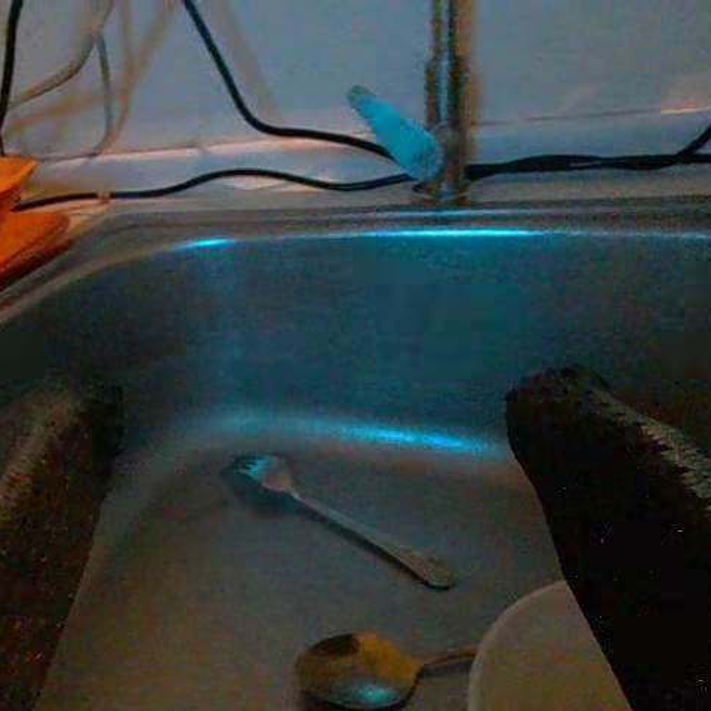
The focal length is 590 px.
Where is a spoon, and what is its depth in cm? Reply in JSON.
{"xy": [363, 668], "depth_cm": 31.8}
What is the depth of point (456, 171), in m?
0.397
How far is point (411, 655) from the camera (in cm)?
32.6
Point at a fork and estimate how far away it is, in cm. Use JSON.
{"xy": [276, 476], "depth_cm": 44.2}
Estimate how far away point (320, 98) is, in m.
0.447
